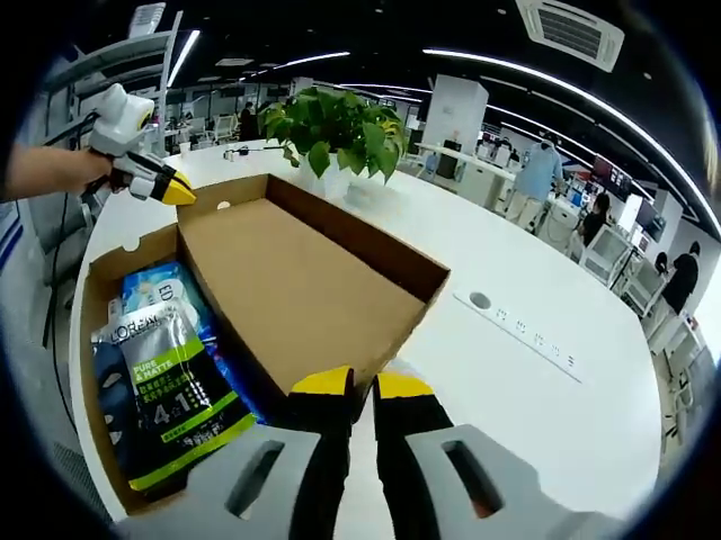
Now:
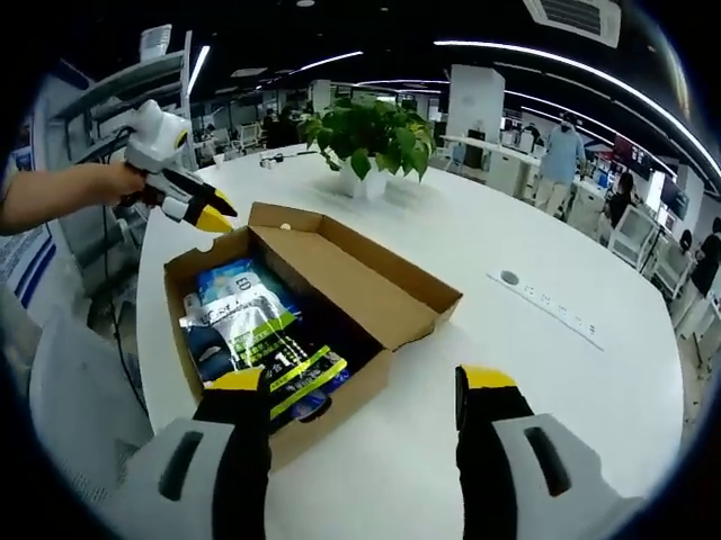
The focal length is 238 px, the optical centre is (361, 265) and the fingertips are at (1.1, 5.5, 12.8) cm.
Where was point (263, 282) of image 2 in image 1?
[187, 293]
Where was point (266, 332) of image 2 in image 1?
[169, 362]
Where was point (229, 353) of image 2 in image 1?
[129, 384]
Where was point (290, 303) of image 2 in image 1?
[207, 323]
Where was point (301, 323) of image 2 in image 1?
[214, 352]
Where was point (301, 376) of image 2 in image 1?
[201, 427]
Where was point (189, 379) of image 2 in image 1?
[89, 410]
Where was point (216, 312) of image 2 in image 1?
[126, 328]
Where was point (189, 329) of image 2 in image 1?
[98, 345]
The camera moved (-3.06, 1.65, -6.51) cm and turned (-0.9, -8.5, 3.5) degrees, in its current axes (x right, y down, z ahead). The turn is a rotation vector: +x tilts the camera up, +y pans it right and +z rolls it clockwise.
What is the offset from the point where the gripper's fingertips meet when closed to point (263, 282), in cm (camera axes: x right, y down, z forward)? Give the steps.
Match in image 1: (187, 293)
Lens distortion: too large to triangulate
Depth by eye ≈ 31.6 cm
Right of the camera ≈ -14.0 cm
Down from the camera ≈ 2.4 cm
Offset = (right, down, depth) - fingertips = (-14.0, 2.4, 31.6) - (1.1, 5.5, 12.8) = (-15.1, -3.1, 18.8) cm
Would the fingertips close on that exact spot? no
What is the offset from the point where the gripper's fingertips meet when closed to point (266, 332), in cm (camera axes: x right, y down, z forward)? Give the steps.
Match in image 1: (169, 362)
Lens distortion: too large to triangulate
Depth by eye ≈ 21.8 cm
Right of the camera ≈ -9.6 cm
Down from the camera ≈ 6.7 cm
Offset = (right, down, depth) - fingertips = (-9.6, 6.7, 21.8) - (1.1, 5.5, 12.8) = (-10.7, 1.2, 9.0) cm
Would the fingertips close on that exact spot? no
